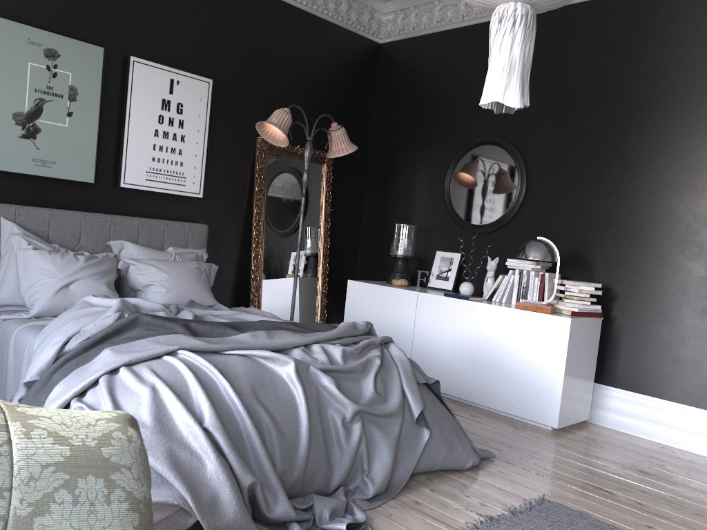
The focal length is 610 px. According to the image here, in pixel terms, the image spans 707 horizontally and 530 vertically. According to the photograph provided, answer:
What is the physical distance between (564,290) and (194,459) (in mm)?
3477

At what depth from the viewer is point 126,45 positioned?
4928 mm

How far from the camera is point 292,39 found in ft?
19.9

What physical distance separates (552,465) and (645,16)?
11.7 ft

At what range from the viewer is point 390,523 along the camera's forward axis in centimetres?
287

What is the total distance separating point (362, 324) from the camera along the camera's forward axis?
3992 millimetres

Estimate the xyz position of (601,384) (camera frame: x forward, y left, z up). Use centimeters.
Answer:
(503, -204, -88)

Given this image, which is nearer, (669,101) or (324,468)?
(324,468)

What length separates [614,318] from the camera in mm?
4975

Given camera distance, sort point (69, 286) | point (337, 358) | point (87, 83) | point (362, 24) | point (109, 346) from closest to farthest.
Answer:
point (109, 346) → point (337, 358) → point (69, 286) → point (87, 83) → point (362, 24)

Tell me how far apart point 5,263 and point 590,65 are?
4821 mm

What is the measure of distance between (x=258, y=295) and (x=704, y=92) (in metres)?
4.10

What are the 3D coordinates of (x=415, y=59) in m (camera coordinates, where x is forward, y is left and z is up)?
(6.54, -0.66, 2.33)

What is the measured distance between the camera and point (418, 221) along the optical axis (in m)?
6.45

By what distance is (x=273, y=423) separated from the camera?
280cm

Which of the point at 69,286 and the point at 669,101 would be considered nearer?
the point at 69,286

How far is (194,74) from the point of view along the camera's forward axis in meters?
5.31

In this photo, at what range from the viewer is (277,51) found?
5952mm

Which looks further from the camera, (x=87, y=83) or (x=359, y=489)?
(x=87, y=83)

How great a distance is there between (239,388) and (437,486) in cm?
131

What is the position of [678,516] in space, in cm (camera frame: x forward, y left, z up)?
(330, -175, -129)

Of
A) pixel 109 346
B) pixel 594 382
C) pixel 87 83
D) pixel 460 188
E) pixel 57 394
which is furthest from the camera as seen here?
pixel 460 188

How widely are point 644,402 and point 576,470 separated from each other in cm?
127
